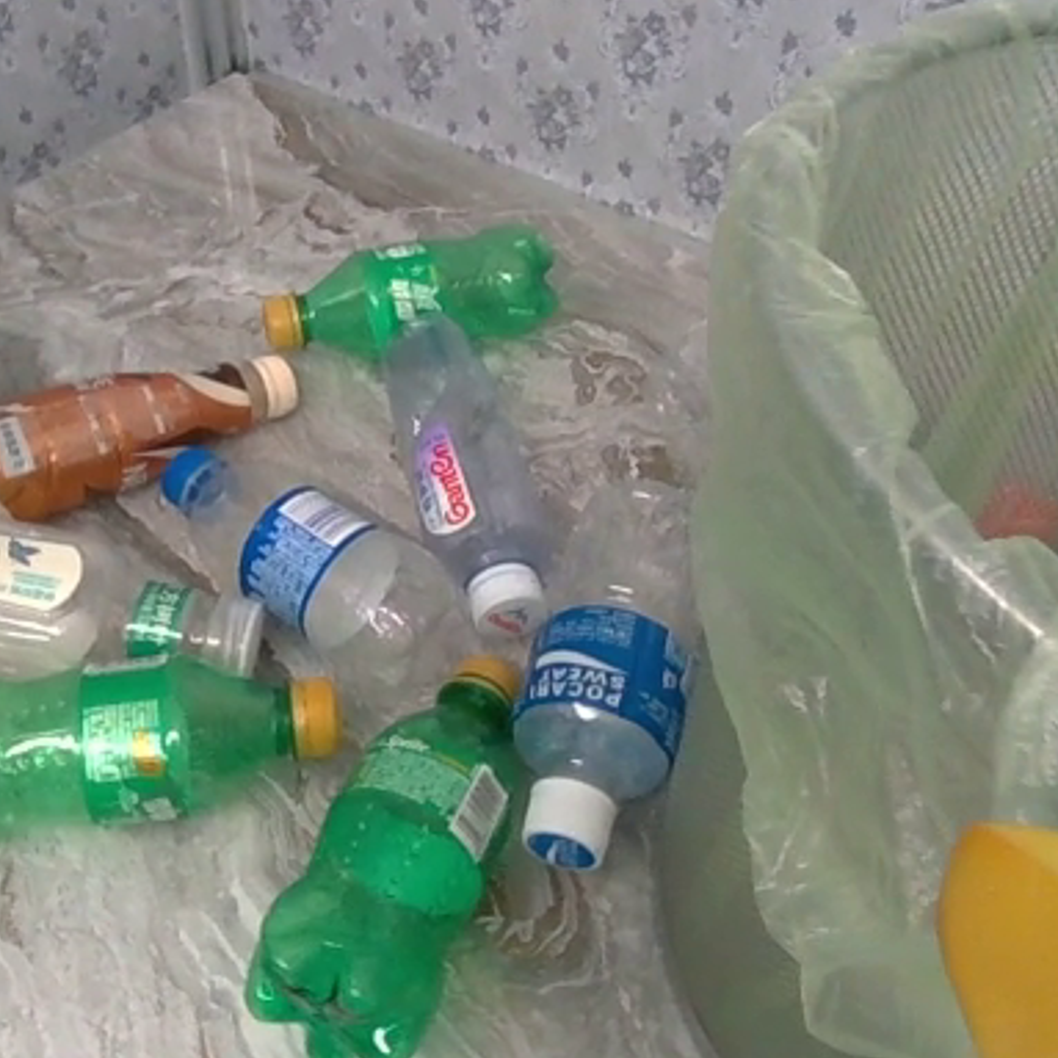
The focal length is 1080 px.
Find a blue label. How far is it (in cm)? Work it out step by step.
Position in the image: (302, 531)
Edges: (261, 600), (331, 500)
Apparent size = sqrt((331 - 261)**2 + (600 - 500)**2) = 122 px
True size ~ 5.1 cm
Depth = focal length * true size / apparent size = 1080 * 5.1 / 122 = 45.1 cm
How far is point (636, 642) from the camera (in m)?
0.404
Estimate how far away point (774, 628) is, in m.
0.195
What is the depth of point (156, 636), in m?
0.435
